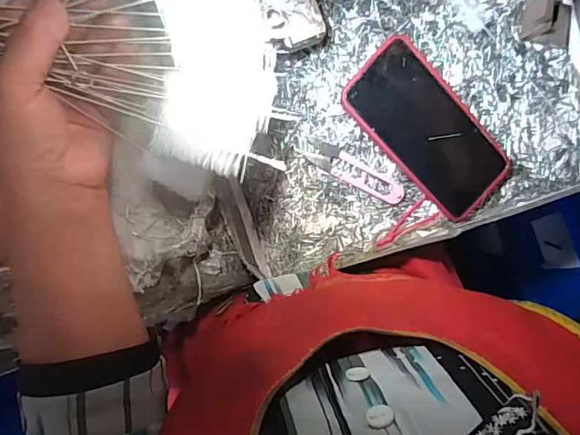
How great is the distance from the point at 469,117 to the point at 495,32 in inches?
3.40

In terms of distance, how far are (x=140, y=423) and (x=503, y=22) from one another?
0.449 m

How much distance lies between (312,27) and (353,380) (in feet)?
0.822

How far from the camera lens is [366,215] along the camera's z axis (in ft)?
1.401

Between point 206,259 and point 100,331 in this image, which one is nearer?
point 100,331

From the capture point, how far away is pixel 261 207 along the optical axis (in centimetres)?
41.8

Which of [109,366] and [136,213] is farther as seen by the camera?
[136,213]

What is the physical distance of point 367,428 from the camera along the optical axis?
200 millimetres

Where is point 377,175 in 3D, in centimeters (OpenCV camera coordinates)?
(8.0, -3.7, 42.2)

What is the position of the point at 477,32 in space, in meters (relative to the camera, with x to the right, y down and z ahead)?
(0.171, -0.166, 0.426)

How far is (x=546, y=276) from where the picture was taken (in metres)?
0.827

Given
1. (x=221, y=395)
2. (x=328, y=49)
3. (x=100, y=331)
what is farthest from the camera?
(x=328, y=49)

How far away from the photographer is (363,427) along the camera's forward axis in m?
0.202

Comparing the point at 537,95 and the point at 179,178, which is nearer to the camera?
the point at 179,178

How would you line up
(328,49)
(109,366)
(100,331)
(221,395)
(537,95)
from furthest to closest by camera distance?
1. (537,95)
2. (328,49)
3. (109,366)
4. (100,331)
5. (221,395)

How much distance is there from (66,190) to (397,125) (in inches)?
10.44

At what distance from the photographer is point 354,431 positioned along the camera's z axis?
0.201 m

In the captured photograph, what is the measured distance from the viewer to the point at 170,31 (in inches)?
11.08

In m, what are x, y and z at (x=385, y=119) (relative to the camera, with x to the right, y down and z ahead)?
(0.083, -0.083, 0.403)

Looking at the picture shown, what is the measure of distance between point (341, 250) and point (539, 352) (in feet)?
0.708

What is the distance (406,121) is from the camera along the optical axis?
406 millimetres

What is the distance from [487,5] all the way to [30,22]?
0.369 m

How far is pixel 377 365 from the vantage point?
0.799 ft
